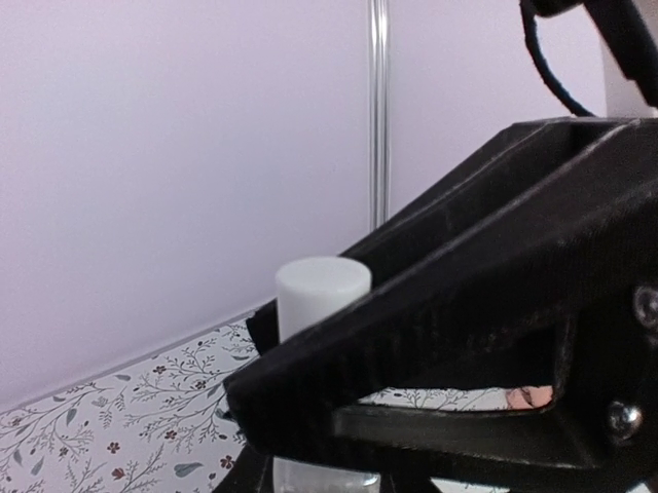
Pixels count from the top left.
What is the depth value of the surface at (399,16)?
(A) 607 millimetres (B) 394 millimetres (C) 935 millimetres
A
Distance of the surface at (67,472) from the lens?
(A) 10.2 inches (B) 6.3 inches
A
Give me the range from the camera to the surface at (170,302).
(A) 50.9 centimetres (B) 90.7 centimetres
A
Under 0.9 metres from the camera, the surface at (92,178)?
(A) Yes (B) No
A
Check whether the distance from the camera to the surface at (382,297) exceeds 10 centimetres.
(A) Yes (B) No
B
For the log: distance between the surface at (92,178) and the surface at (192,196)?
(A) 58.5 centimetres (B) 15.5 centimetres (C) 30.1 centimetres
B
